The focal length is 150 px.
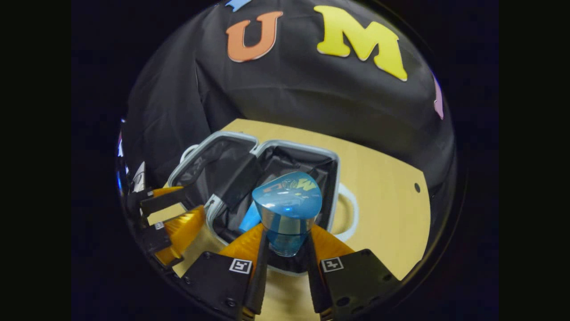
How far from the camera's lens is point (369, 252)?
6.1cm

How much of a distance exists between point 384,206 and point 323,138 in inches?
14.21

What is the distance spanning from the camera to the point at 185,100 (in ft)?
1.912

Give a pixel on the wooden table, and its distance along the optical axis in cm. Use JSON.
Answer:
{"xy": [382, 196], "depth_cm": 33.2}

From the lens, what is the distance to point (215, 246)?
0.248 meters

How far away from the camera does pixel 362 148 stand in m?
0.491

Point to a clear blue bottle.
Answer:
[287, 210]

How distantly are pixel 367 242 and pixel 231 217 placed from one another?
0.332 metres

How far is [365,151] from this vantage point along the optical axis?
1.562 ft

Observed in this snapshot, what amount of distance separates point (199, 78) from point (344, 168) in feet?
3.159

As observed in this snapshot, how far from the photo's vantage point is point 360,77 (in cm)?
35.0

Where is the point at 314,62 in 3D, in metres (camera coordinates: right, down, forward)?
(0.102, -0.414, 0.372)

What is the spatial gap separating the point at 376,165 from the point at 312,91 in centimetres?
39.3

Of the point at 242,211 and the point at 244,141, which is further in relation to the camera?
the point at 244,141

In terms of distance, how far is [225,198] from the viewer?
268 mm

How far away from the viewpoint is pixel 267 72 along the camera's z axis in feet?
1.599

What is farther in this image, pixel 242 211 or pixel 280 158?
pixel 280 158

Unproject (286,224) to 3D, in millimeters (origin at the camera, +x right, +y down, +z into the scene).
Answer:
(0, 47, 86)

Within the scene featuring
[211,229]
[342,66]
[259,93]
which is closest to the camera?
[211,229]
